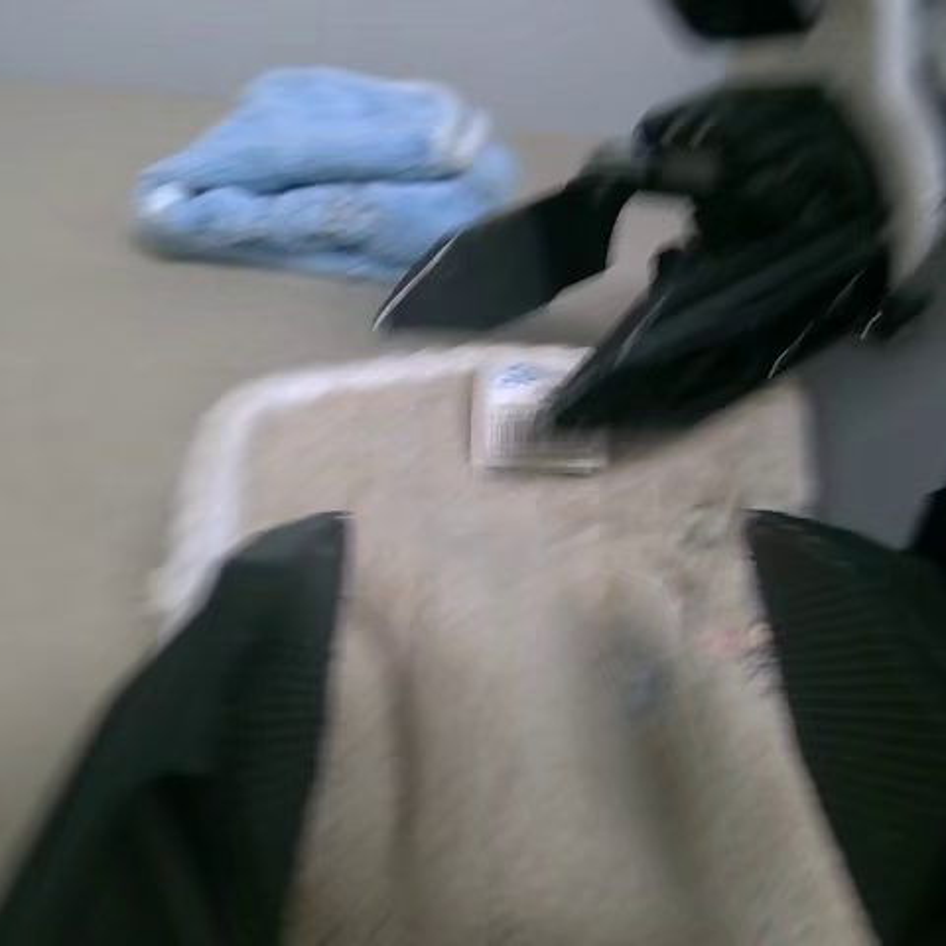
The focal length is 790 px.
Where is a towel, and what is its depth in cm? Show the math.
Position in the image: (339, 172)
Edges: (179, 153), (510, 193)
Apparent size = sqrt((510 - 179)**2 + (193 - 153)**2) = 333 px
Actual size ~ 15.0 cm
Depth = focal length * actual size / apparent size = 790 * 15.0 / 333 = 35.6 cm
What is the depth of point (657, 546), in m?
0.140
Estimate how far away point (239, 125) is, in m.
0.351
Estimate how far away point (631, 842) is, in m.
0.102
